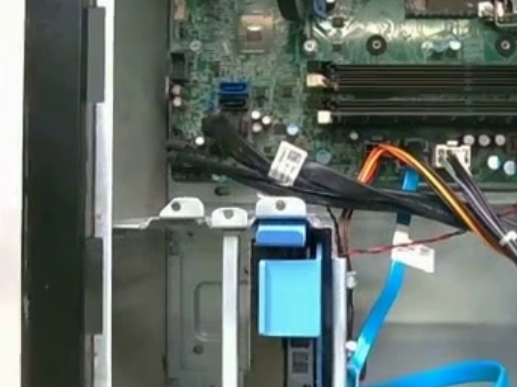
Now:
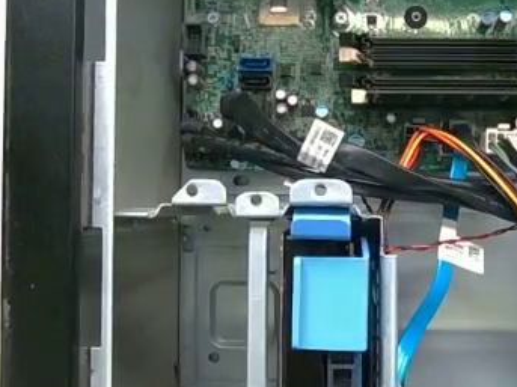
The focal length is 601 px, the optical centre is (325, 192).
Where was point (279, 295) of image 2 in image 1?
[248, 293]
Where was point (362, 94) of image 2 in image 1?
[327, 115]
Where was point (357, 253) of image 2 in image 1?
[313, 257]
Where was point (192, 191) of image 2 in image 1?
[176, 207]
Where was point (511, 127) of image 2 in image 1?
[459, 143]
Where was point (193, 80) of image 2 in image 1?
[178, 102]
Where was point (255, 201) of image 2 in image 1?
[227, 214]
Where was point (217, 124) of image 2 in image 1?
[199, 141]
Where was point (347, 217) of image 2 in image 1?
[303, 228]
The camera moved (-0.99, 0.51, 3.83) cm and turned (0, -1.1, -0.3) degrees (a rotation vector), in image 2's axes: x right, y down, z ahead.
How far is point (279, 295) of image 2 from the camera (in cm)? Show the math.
Same point in image 1: (248, 293)
Lens distortion: small
Corrected for the turn = (248, 293) rotated by (0, 1.1, 0.3) degrees = (259, 292)
Shift in x = 259 - 279 = -20 px
Pixels from centre = 259 - 325 = -66 px
Depth = (focal length * move right - pixels from centre * move ahead) / shift = (601 * (-0.99) - (-66) * 3.83) / (-20) = (-594.99 - (-252.78)) / (-20) = -342.21 / (-20) = 17.1 cm
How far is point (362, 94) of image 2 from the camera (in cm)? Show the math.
Same point in image 1: (327, 115)
Lens distortion: small
Corrected for the turn = (327, 115) rotated by (0, 1.1, 0.3) degrees = (339, 115)
Shift in x = 339 - 362 = -23 px
Pixels from centre = 339 - 325 = 14 px
Depth = (focal length * move right - pixels from centre * move ahead) / shift = (601 * (-0.99) - 14 * 3.83) / (-23) = (-594.99 - 53.62) / (-23) = -648.61 / (-23) = 28.2 cm
